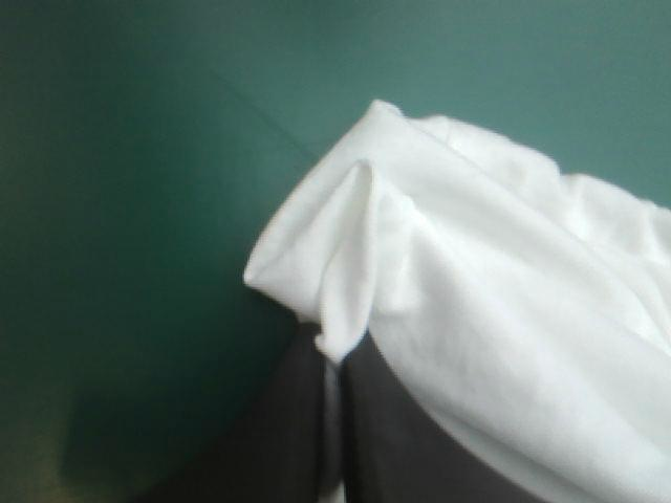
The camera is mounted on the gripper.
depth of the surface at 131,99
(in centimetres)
Roughly 12.7cm.
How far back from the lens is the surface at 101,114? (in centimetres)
Close to 12.6cm.
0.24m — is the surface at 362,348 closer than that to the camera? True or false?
true
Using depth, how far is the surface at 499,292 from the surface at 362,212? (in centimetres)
About 3.8cm apart.
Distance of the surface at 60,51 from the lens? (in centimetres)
Looks like 12.7cm.
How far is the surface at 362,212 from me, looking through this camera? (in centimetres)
The surface at 362,212 sits about 12.3cm away.
